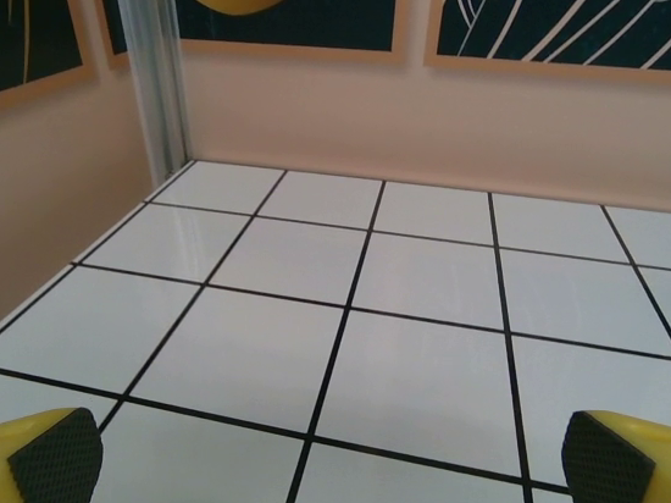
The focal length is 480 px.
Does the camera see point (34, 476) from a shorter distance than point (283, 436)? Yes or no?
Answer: Yes
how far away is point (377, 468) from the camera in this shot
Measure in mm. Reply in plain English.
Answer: About 218 mm from the camera.
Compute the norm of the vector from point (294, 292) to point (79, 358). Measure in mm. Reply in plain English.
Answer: About 134 mm.
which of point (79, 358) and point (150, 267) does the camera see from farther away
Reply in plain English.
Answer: Point (150, 267) is the more distant one.
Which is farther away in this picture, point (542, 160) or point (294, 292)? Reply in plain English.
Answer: I'd go with point (542, 160).
